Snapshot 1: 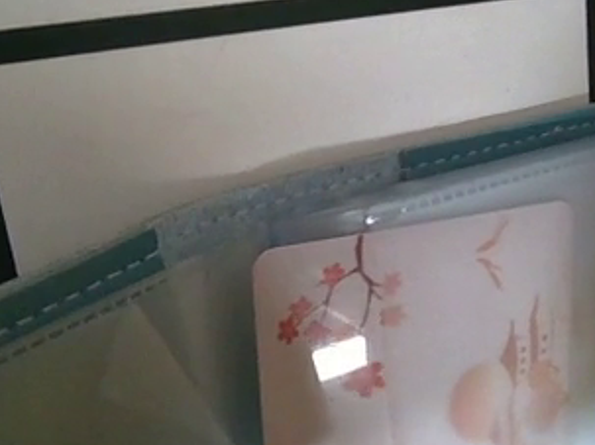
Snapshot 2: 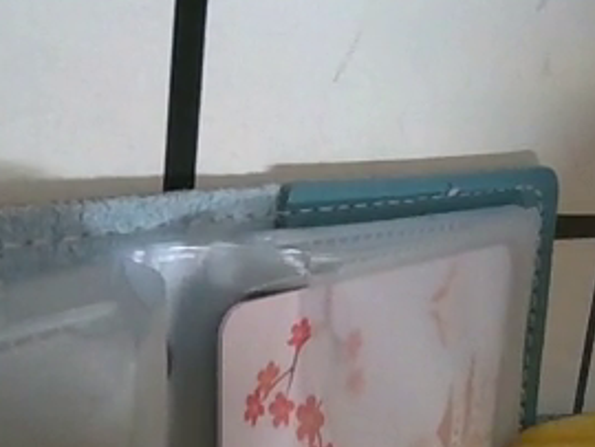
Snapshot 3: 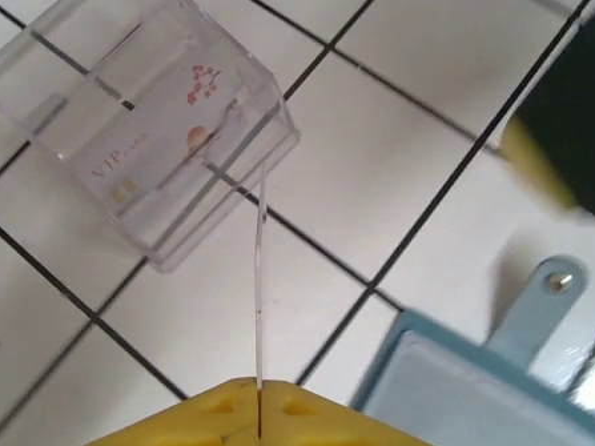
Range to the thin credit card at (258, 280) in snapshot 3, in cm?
roughly 27 cm
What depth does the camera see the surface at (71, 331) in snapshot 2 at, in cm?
roughly 8 cm
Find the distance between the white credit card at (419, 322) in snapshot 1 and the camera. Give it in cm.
roughly 11 cm
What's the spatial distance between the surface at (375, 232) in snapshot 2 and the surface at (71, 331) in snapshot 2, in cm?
roughly 4 cm
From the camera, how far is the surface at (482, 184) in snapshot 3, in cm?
roughly 29 cm
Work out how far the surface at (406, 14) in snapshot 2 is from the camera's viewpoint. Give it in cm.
roughly 11 cm
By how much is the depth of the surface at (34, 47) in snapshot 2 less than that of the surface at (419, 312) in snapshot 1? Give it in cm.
4 cm
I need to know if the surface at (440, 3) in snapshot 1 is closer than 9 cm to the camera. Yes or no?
no
